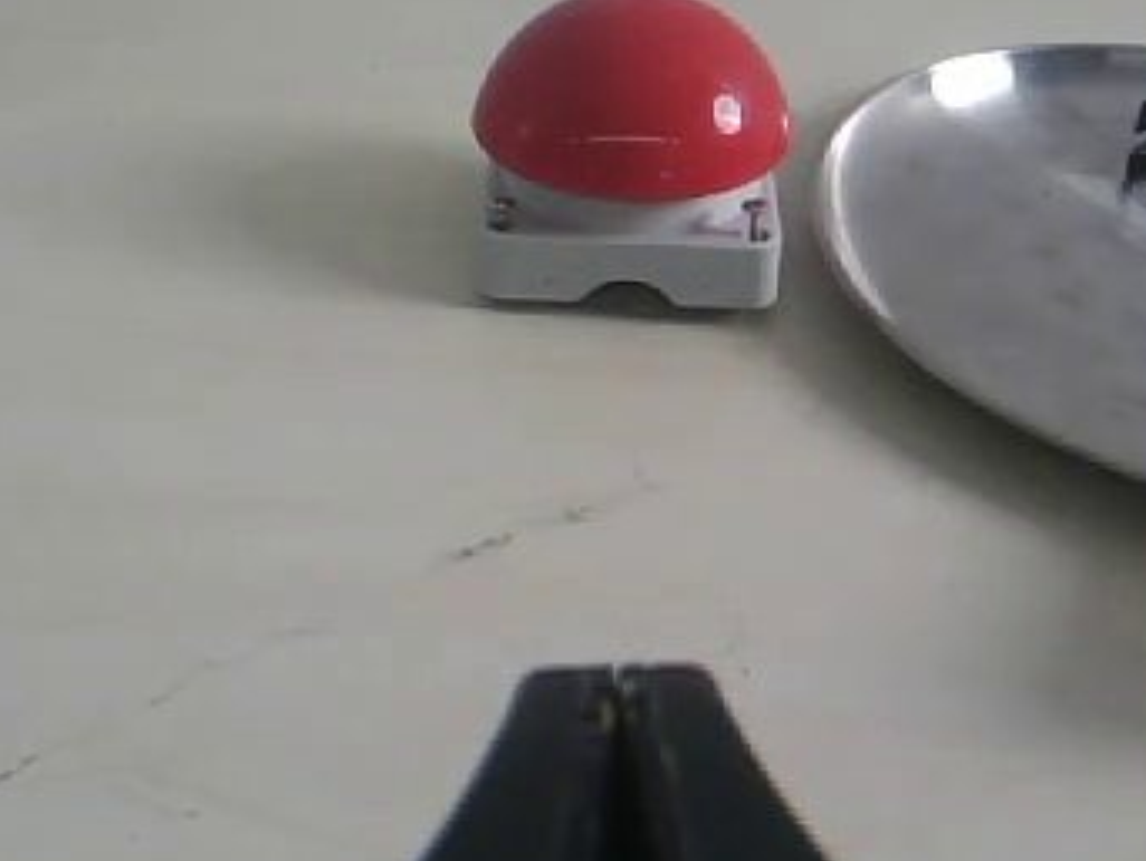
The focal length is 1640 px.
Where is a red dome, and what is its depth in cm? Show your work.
Pixel: (631, 95)
Endpoints: (480, 93), (782, 93)
Size in the image = 782 − 480 = 302 px
Actual size ≈ 8.4 cm
Distance from the camera = focal length × actual size / size in the image = 1640 × 8.4 / 302 = 45.6 cm
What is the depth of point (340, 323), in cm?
45.1
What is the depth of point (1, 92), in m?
0.548
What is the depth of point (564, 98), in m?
0.439
